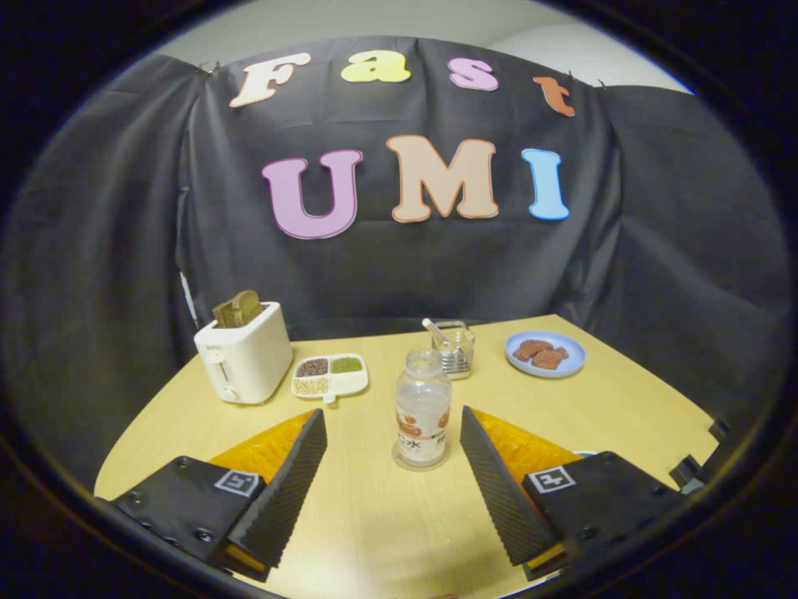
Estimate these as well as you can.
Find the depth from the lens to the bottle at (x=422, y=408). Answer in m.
0.258 metres
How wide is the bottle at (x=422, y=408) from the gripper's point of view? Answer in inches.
2.2 inches
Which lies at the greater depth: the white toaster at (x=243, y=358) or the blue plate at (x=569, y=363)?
the blue plate
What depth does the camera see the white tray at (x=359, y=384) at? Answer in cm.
50.6 centimetres
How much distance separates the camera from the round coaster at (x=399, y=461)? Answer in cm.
32.2 centimetres
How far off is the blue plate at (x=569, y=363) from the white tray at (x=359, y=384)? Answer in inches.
17.6 inches
